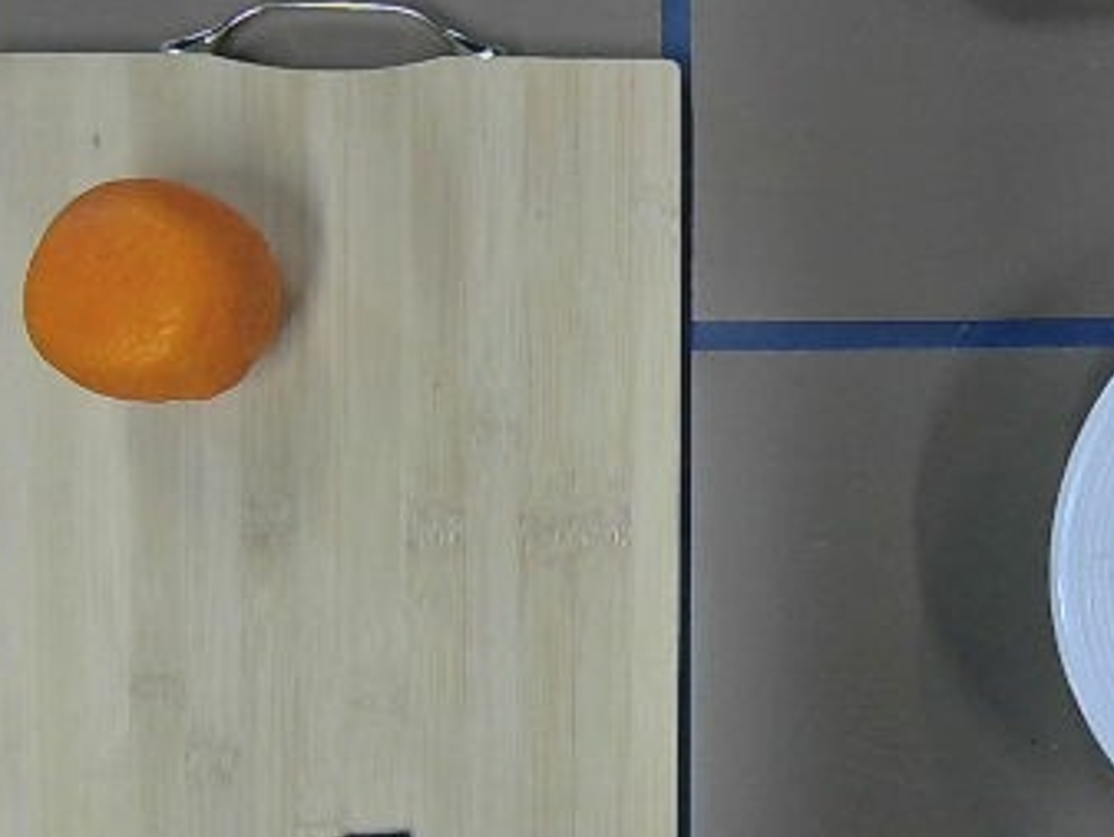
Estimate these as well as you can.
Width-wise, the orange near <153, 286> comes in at 7.6 centimetres.
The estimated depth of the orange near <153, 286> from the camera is 45.9 centimetres.
